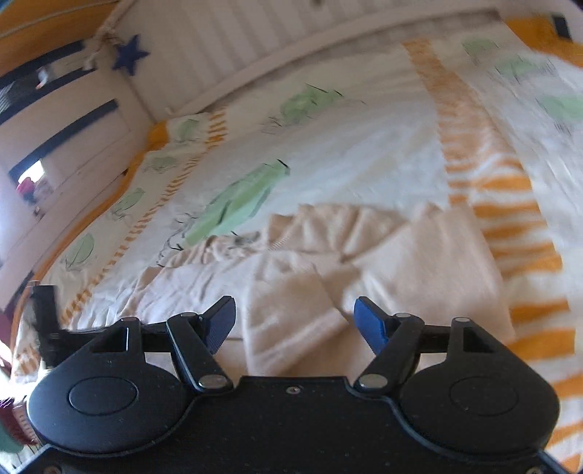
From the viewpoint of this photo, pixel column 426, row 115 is 40.2 cm away.
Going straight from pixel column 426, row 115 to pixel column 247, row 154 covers 47.4 cm.
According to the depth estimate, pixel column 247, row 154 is 71.2 cm from the camera.
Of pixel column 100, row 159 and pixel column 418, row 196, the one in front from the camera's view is pixel column 418, row 196.
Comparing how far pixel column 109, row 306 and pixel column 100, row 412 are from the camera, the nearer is pixel column 100, row 412.
